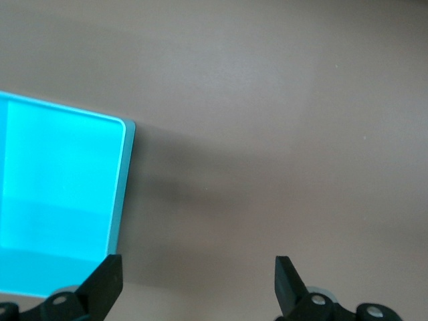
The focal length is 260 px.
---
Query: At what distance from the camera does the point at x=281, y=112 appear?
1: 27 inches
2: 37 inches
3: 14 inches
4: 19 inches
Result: 4
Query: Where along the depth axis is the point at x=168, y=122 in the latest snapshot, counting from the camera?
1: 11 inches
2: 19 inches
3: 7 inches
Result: 2
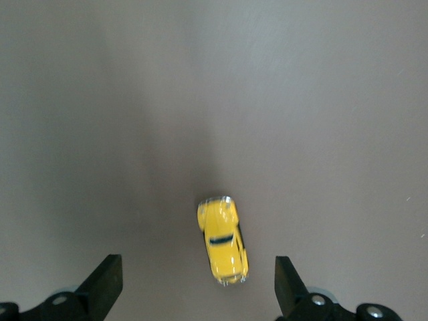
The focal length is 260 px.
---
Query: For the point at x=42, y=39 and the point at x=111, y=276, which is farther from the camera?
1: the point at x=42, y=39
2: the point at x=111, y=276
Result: 1
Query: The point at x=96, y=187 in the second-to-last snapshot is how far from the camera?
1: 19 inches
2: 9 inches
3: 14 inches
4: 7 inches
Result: 1
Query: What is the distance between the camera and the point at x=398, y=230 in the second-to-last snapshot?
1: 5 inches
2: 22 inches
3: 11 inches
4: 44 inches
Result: 2
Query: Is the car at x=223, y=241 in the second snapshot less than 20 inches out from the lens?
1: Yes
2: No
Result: 1
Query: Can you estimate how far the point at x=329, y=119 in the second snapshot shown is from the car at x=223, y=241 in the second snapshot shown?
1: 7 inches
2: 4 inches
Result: 1
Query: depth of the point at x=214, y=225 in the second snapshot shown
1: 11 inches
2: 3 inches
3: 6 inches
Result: 1
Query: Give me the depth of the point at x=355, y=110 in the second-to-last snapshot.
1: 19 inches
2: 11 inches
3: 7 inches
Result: 1
